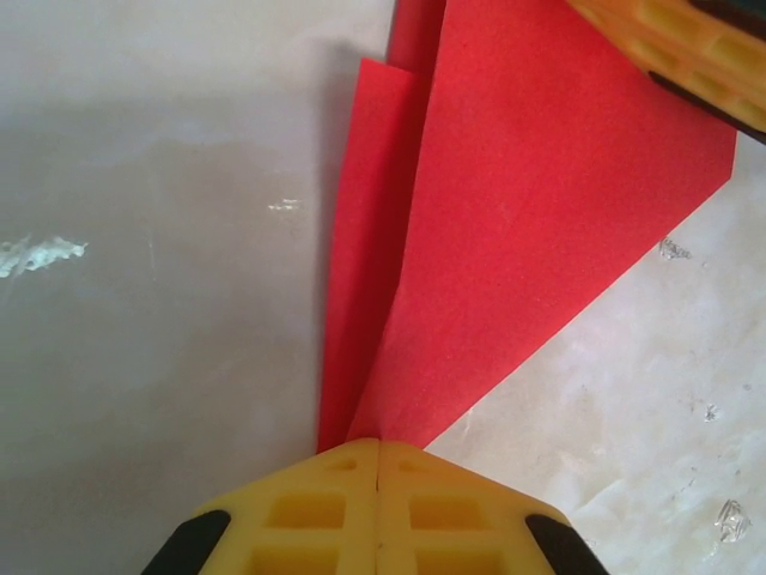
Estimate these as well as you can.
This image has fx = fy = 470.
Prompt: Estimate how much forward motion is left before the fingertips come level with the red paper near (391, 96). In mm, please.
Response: 22

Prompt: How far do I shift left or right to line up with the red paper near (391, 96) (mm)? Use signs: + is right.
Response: +2

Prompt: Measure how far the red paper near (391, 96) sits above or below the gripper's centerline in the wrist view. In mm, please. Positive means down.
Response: -66

